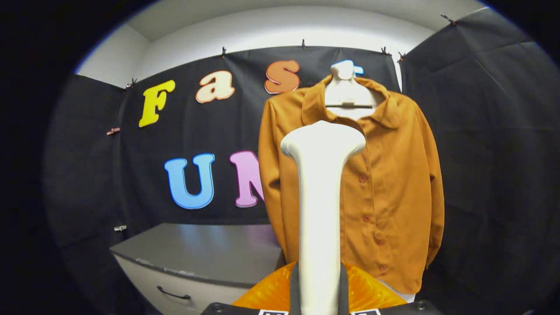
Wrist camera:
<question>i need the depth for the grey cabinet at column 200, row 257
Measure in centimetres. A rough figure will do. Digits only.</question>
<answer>36</answer>
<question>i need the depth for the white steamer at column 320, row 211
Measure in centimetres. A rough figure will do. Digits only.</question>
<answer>12</answer>
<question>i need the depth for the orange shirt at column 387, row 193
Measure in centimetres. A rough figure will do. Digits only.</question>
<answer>37</answer>
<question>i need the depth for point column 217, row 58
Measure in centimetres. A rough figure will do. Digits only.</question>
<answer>102</answer>
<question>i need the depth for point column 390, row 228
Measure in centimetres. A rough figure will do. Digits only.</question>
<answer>35</answer>
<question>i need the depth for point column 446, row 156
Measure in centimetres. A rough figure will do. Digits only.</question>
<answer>64</answer>
